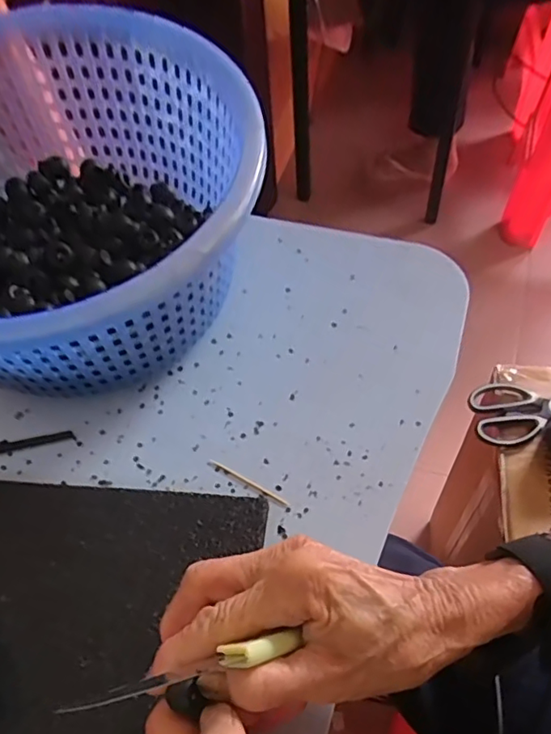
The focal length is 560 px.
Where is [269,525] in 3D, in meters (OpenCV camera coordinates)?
(-0.004, 0.103, 0.337)

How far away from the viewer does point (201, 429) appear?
0.389 metres

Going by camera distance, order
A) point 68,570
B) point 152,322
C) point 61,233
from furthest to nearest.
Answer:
point 61,233
point 152,322
point 68,570

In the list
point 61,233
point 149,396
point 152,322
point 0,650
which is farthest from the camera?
point 61,233

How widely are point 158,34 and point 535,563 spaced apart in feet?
1.375

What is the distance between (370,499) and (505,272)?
4.410 feet

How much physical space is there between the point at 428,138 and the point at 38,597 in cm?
172.9

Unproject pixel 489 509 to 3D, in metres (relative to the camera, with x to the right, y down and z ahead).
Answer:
(0.257, 0.176, 0.637)

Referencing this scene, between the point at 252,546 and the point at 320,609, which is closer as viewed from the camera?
the point at 320,609

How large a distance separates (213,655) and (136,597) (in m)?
0.110

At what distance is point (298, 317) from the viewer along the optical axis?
1.457 ft

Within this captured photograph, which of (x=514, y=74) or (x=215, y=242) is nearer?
(x=215, y=242)

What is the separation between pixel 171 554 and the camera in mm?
319

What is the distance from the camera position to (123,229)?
1.456ft

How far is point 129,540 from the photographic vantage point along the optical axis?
32.9 cm

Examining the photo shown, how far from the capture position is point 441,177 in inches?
71.31

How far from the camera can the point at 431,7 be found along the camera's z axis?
151.1 cm

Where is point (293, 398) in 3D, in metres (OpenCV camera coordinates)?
(0.014, 0.030, 0.399)

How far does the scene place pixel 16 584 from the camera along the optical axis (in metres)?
0.316

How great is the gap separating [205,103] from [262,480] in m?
0.260

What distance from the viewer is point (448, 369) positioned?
406mm

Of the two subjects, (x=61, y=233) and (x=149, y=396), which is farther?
(x=61, y=233)

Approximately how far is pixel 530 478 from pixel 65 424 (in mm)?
486
